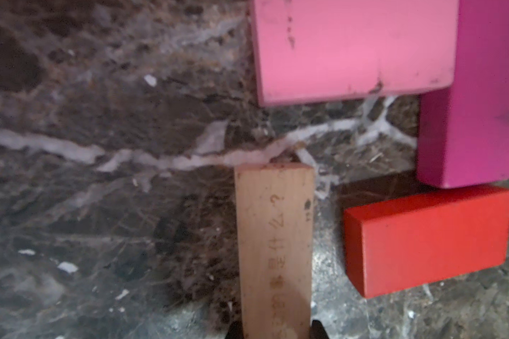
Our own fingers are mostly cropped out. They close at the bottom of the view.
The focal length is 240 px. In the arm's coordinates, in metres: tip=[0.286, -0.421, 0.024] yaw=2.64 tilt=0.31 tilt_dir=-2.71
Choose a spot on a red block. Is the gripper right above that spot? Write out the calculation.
Red block: pixel (416, 240)
Spot straight below the gripper: (276, 333)
Error right in the image ≈ 0.050 m
Error up in the image ≈ 0.036 m
Image right, in the arm's axes = (cos(yaw), sin(yaw)) = (cos(2.64), sin(2.64)) = (-0.877, 0.481)
Image up, in the arm's axes = (-sin(yaw), cos(yaw)) = (-0.481, -0.877)
Move = error right · image right + error up · image up = 0.050 · (-0.877, 0.481) + 0.036 · (-0.481, -0.877) = (-0.061, -0.008) m
Target = tip + move = (0.286, -0.421) + (-0.061, -0.008) = (0.225, -0.429) m
Length of the move = √((-0.061)² + (-0.008)²) = 0.062 m
Lined up (within 0.02 m)? 0.062 ≥ 0.02, so no
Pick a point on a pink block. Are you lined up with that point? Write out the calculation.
Pink block: pixel (343, 44)
Spot straight below the gripper: (276, 333)
Error right in the image ≈ 0.017 m
Error up in the image ≈ 0.094 m
Image right, in the arm's axes = (cos(yaw), sin(yaw)) = (cos(2.64), sin(2.64)) = (-0.877, 0.481)
Image up, in the arm's axes = (-sin(yaw), cos(yaw)) = (-0.481, -0.877)
Move = error right · image right + error up · image up = 0.017 · (-0.877, 0.481) + 0.094 · (-0.481, -0.877) = (-0.060, -0.074) m
Target = tip + move = (0.286, -0.421) + (-0.060, -0.074) = (0.226, -0.495) m
Length of the move = √((-0.060)² + (-0.074)²) = 0.095 m
Lined up (within 0.02 m)? 0.095 ≥ 0.02, so no
